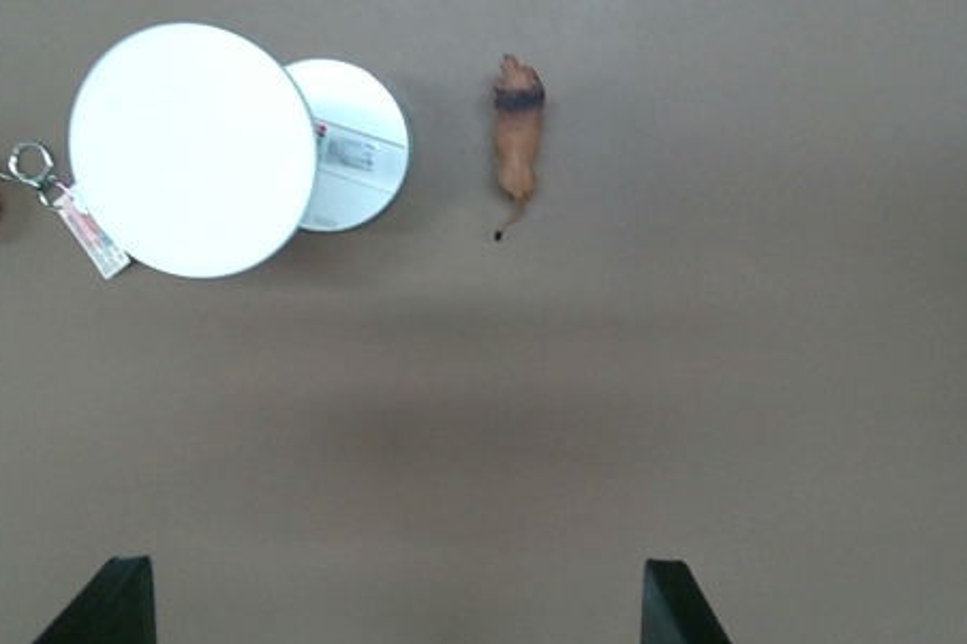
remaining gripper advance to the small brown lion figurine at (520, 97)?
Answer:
15 in
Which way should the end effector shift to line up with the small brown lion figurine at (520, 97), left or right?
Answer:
right
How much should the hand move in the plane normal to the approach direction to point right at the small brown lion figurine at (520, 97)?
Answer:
right by 2 in; up by 5 in
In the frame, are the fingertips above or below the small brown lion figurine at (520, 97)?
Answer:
below
